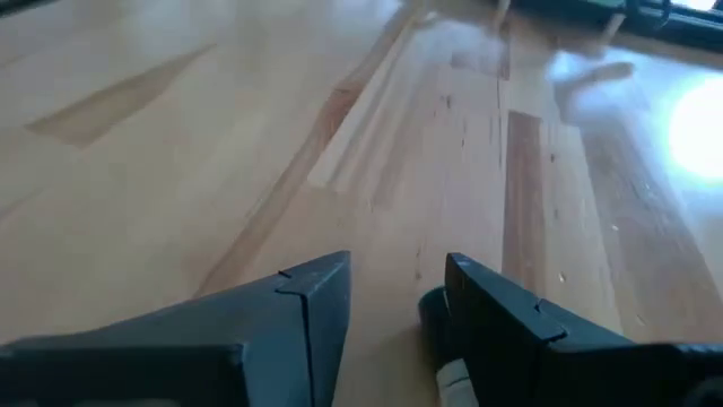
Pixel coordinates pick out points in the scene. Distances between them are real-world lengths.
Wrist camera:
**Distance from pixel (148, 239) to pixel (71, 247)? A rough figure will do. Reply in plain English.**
As the crow flies, pixel (71, 247) to pixel (148, 239) is 22 millimetres.

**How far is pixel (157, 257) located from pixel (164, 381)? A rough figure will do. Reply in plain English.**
Pixel (157, 257) and pixel (164, 381) are 95 millimetres apart.

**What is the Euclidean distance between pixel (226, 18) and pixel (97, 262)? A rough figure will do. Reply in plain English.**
The 3D distance between pixel (226, 18) and pixel (97, 262) comes to 188 millimetres.

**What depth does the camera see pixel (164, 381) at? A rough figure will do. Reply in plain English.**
The depth at pixel (164, 381) is 36 millimetres.

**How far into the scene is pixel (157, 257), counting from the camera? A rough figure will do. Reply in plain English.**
Seen from the camera, pixel (157, 257) lies at a depth of 118 millimetres.

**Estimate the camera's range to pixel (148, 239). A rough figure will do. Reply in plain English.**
Measured from the camera, pixel (148, 239) is 122 millimetres away.

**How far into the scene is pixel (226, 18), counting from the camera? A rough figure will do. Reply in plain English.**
Pixel (226, 18) is at a depth of 239 millimetres.

